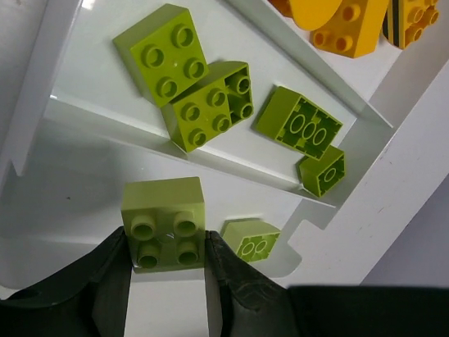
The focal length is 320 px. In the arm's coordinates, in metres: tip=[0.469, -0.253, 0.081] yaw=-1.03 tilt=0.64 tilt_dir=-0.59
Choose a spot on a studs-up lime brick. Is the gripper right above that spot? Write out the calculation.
Studs-up lime brick: pixel (160, 51)
Where the gripper would land: (169, 236)
Offset right in the picture ≈ 0.018 m, after correcting for the viewing angle (in raw pixels, the point is left of the landing spot)
Offset up in the picture ≈ 0.072 m
Picture right, in the arm's axes = (cos(yaw), sin(yaw)) = (cos(-1.03), sin(-1.03)) = (0.515, -0.857)
Picture up, in the arm's axes = (-sin(yaw), cos(yaw)) = (0.857, 0.515)
Move = offset right × picture right + offset up × picture up = 0.018 × (0.515, -0.857) + 0.072 × (0.857, 0.515) = (0.071, 0.022) m
New position = tip + move = (0.469, -0.253) + (0.071, 0.022) = (0.540, -0.231) m
Distance to move = √(0.071² + 0.022²) = 0.074 m
Lined up (within 0.02 m)? 0.074 ≥ 0.02, so no
